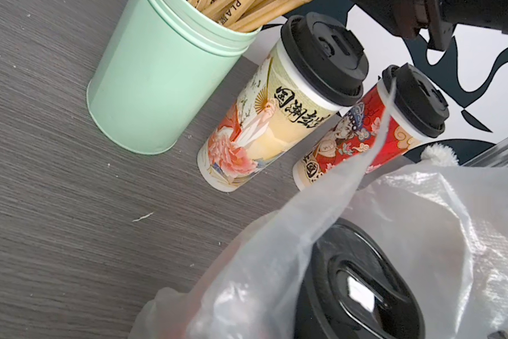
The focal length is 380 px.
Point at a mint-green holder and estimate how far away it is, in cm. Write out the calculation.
Location: (170, 56)
Endpoints: (118, 22), (211, 93)
Apparent span = √((211 − 118)² + (93 − 22)²) = 117 px
Real span ≈ 9.3 cm
Depth = focal length × real span ÷ apparent span = 380 × 9.3 ÷ 117 = 30.2 cm
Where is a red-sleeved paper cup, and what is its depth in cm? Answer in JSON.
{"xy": [418, 110], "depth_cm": 38.1}
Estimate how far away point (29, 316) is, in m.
0.251
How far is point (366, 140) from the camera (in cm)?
41.1
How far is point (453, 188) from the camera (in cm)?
18.1
